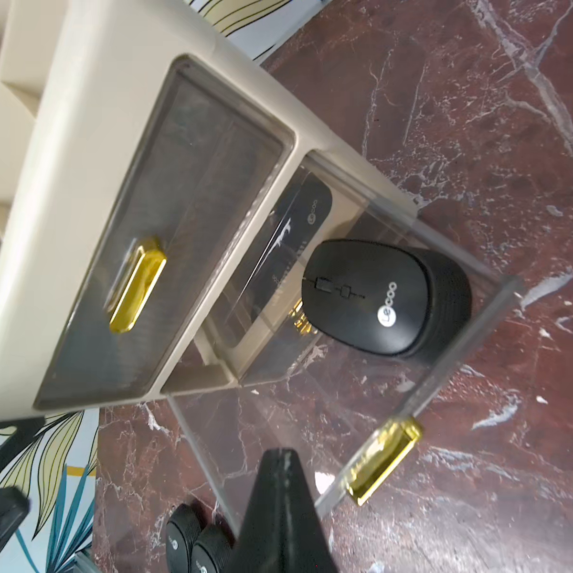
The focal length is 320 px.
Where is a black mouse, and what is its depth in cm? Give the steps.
Location: (388, 297)
Opposite edges: (302, 287), (470, 312)
Apparent size = √((470 - 302)² + (312 - 287)²) = 170 px
Physical size ≈ 9.5 cm
Distance = focal length · physical size / apparent size = 320 · 9.5 / 170 = 17.9 cm
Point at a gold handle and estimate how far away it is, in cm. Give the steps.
Location: (143, 267)
Opposite edges: (112, 331), (156, 241)
Apparent size = √((156 - 112)² + (331 - 241)²) = 100 px
Physical size ≈ 5.0 cm
Distance = focal length · physical size / apparent size = 320 · 5.0 / 100 = 16.0 cm
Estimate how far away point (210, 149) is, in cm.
13.4
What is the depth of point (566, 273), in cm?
20.8
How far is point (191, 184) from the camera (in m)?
0.139
